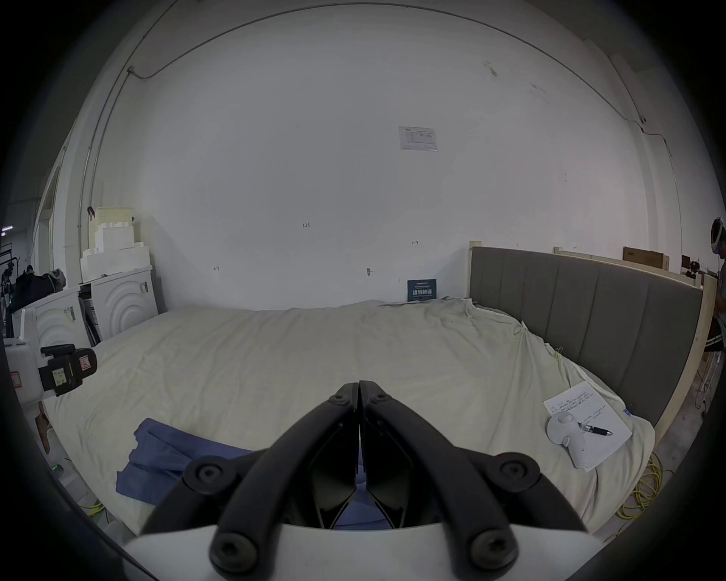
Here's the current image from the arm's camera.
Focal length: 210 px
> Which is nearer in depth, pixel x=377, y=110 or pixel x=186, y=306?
Pixel x=377, y=110.
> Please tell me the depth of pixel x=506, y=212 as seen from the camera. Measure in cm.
113.4 cm.
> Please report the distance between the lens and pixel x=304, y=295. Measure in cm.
123.3 cm.
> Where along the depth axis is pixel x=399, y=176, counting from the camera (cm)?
109.6 cm.
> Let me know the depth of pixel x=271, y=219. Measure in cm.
113.7 cm.
